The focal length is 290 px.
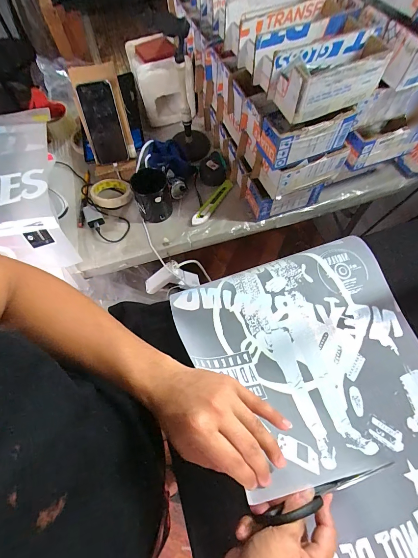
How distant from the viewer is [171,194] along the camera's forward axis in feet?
2.37

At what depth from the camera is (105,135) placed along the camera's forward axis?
0.79 metres

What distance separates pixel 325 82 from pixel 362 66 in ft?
0.20

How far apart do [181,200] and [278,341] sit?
45.4 centimetres

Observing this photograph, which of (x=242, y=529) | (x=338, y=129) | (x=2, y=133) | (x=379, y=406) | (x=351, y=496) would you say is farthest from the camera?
(x=2, y=133)

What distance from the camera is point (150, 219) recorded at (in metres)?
0.71

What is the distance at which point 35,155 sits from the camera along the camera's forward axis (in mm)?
625

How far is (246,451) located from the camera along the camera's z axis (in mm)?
258

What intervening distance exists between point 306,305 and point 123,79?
0.82m

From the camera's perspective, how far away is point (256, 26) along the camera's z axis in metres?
0.49

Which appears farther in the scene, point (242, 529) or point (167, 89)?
point (167, 89)

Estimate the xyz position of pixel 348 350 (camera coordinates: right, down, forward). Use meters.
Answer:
(0.202, 0.104, 0.423)

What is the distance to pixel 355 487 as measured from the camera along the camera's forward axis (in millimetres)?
348

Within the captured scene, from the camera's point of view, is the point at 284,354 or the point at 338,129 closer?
the point at 284,354

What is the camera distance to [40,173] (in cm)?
59.0

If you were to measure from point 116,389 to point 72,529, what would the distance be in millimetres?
126

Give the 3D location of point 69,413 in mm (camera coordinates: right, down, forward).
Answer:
(-120, 116, 252)

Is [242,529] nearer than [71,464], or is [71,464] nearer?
[71,464]

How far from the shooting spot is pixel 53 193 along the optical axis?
745 mm

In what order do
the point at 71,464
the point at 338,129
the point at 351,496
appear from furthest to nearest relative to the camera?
the point at 338,129, the point at 351,496, the point at 71,464

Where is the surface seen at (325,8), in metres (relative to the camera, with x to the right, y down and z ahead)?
(0.204, -0.475, 0.510)

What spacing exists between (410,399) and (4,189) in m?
0.77

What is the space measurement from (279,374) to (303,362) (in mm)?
39
